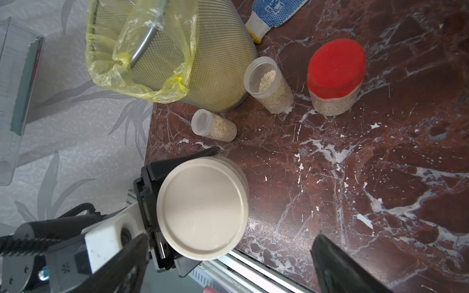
**Is the beige lid positioned to the left or right of the gripper in this frame?**
Left.

